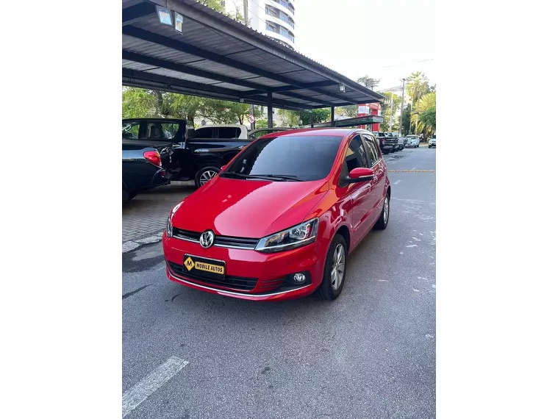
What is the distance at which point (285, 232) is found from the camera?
9.46ft

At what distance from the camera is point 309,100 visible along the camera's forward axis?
20172 mm

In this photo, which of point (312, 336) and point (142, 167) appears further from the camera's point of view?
point (142, 167)

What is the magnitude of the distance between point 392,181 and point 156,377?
10.8 meters

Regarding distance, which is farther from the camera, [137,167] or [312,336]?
[137,167]

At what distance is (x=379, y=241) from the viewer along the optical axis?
519cm

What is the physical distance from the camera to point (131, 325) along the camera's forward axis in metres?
3.04

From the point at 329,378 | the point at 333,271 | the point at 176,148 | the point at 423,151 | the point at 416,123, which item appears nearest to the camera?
the point at 329,378

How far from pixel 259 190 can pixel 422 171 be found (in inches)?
508

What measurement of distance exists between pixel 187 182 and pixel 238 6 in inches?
943

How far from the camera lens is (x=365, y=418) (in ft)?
6.51

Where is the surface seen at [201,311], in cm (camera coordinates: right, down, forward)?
(-73, 96, 323)

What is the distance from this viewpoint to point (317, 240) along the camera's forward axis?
9.73 ft

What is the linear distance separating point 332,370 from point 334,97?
1847 centimetres

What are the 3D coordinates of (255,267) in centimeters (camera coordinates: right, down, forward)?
(-19, 47, 278)

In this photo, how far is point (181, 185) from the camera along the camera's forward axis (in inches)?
444

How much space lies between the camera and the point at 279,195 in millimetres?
3344

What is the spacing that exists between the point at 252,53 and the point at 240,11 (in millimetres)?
24546

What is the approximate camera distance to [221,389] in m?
2.24

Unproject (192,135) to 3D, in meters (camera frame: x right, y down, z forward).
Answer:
(-2.85, -2.45, 11.38)

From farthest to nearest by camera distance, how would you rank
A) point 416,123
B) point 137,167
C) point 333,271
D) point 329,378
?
point 416,123 → point 137,167 → point 333,271 → point 329,378

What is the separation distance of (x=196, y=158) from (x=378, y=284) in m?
6.77

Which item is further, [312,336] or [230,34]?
[230,34]
